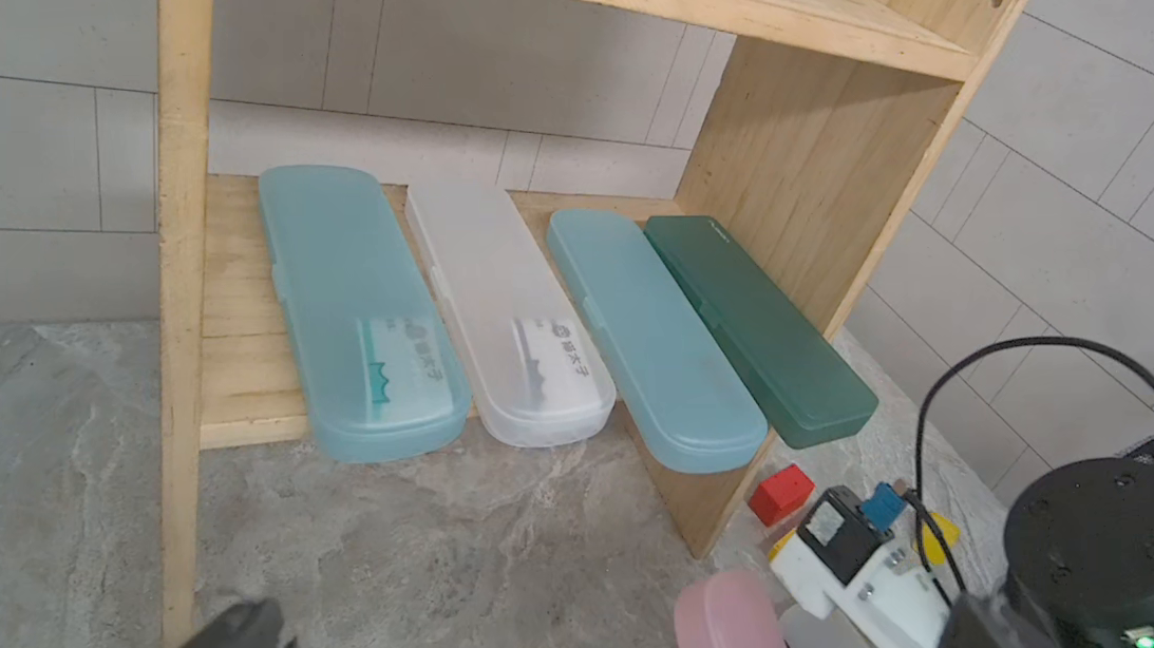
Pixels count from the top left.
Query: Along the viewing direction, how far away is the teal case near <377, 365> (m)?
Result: 0.337 m
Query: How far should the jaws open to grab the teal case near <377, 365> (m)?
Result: 0.070 m
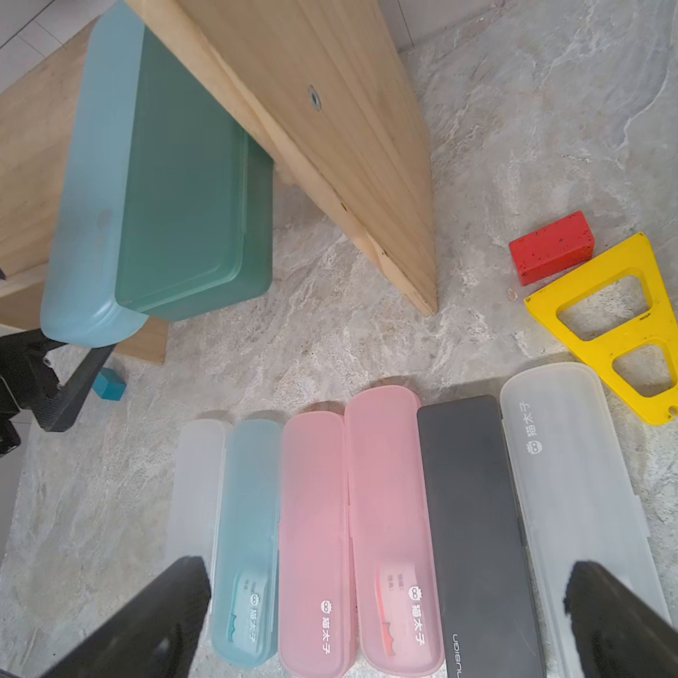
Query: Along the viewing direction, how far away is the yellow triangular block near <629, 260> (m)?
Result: 0.295 m
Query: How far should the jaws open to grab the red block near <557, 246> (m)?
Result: 0.037 m
